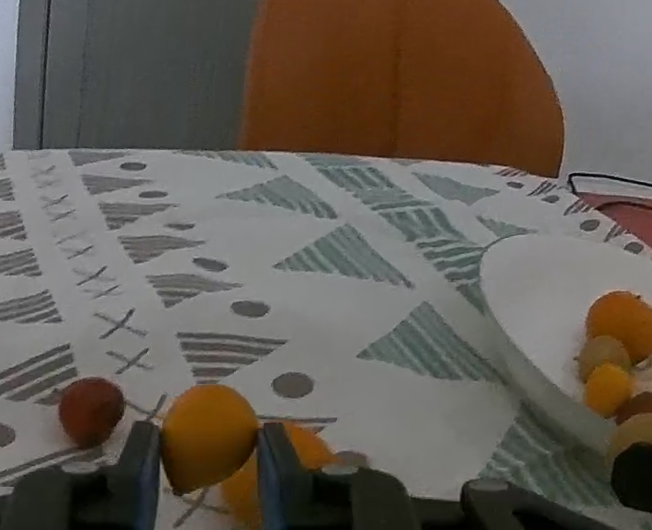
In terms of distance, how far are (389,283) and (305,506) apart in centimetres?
28.1

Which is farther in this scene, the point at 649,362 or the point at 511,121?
the point at 511,121

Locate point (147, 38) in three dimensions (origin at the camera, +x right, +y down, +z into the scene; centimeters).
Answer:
(-42.7, -56.4, 158.4)

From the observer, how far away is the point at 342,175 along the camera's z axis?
0.518 metres

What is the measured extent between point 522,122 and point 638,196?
0.697 ft

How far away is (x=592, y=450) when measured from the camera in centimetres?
28.8

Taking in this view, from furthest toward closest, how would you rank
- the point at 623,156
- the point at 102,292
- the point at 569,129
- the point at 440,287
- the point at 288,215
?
the point at 569,129, the point at 623,156, the point at 288,215, the point at 440,287, the point at 102,292

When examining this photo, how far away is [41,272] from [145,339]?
7.4cm

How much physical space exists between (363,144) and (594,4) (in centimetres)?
63.1

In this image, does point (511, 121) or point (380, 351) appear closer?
point (380, 351)

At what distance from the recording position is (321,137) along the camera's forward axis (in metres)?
0.757

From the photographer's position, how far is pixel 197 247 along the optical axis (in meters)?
0.367

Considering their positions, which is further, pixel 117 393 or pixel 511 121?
pixel 511 121

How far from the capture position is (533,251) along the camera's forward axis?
1.270 feet

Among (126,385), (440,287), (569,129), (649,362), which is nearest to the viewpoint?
(126,385)

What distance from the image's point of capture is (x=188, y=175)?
459 millimetres

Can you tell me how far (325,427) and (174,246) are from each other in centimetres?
14.4

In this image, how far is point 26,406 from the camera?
23.4 centimetres

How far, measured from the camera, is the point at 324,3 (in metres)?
0.759

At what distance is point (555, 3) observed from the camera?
119.9 cm

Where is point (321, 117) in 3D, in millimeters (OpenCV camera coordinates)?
(-2, -165, 756)

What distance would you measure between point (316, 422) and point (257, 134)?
471 mm

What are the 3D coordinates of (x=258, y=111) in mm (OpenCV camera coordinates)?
(-67, -157, 688)
